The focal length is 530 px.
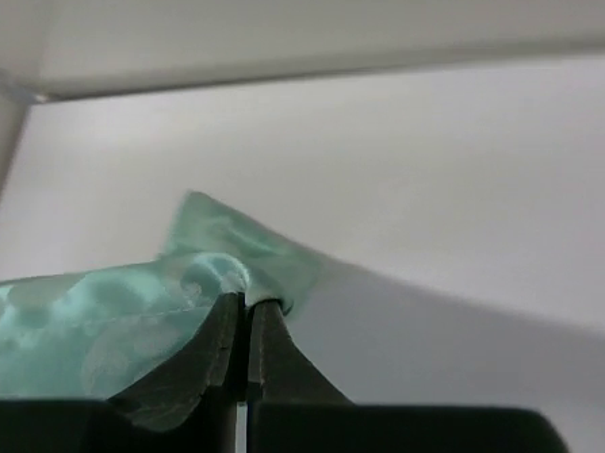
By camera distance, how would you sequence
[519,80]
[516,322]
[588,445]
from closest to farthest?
1. [588,445]
2. [516,322]
3. [519,80]

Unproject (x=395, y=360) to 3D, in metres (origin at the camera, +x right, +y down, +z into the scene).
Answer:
(0.074, 0.107, 0.426)

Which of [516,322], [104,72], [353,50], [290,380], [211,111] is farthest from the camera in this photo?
[104,72]

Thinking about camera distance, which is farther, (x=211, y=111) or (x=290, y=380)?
(x=211, y=111)

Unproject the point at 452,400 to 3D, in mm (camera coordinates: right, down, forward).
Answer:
(111, 130, 397)

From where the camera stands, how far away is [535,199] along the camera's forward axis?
1.349ft

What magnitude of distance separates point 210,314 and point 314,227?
378mm

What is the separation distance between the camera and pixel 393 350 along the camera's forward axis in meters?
0.43

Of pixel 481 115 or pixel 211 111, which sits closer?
pixel 481 115

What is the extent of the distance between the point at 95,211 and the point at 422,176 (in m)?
0.44

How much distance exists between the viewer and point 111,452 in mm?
36

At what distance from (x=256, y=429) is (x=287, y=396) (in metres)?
0.05

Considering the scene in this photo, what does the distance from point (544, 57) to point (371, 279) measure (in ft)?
0.75

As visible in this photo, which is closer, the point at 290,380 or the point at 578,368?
the point at 290,380

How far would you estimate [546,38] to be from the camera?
0.43 meters

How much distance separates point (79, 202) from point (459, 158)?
50.8cm

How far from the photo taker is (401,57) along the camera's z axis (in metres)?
0.51

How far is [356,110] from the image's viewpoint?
520 millimetres

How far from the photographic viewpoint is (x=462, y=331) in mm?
408

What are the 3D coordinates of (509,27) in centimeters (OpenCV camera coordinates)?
(16.1, -15.5, 42.5)

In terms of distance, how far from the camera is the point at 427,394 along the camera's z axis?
407 mm

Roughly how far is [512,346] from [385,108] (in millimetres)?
240

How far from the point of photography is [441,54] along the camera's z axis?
0.48 meters
